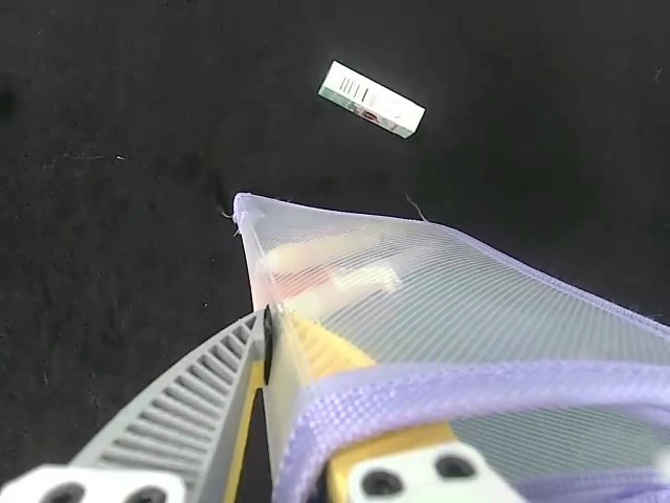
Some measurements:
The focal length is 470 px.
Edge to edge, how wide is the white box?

approx. 22mm

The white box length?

approx. 64mm

